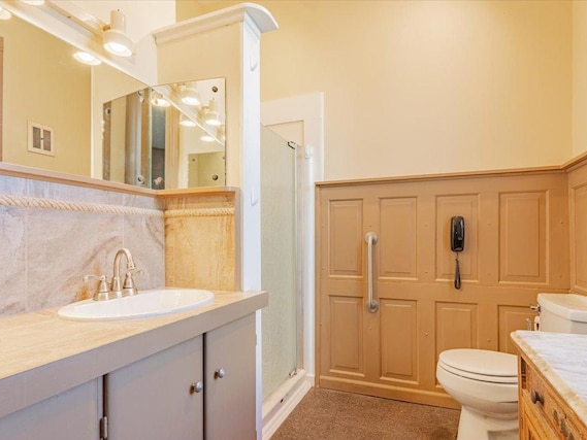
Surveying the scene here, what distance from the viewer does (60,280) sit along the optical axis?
3.78ft

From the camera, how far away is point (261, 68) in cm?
264

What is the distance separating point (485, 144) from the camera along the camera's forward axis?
211 cm

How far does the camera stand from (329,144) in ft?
8.05

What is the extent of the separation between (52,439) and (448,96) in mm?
2464

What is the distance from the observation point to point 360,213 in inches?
91.6

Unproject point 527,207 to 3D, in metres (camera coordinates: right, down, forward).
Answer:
(1.40, -0.07, 1.98)

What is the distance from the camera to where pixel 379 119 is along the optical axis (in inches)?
92.1

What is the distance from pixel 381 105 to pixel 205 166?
1.39m

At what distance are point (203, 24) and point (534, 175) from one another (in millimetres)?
1997

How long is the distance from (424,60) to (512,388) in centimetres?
197

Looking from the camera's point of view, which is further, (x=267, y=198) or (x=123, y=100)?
(x=267, y=198)

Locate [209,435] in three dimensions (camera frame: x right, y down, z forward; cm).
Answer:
(-27, 71, 110)

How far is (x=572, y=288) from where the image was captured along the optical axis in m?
1.86

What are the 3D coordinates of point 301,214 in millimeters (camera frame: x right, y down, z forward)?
(61, -38, 2421)

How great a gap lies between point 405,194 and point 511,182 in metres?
0.61

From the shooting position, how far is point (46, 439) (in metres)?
0.64

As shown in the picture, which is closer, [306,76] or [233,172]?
[233,172]

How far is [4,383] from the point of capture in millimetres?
561

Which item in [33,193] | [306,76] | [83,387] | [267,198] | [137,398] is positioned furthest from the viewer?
[306,76]

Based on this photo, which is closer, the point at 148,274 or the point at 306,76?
the point at 148,274

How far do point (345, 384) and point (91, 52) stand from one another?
7.72 feet

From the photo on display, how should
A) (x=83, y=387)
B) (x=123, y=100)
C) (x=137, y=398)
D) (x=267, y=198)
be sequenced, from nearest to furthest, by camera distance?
(x=83, y=387) → (x=137, y=398) → (x=123, y=100) → (x=267, y=198)
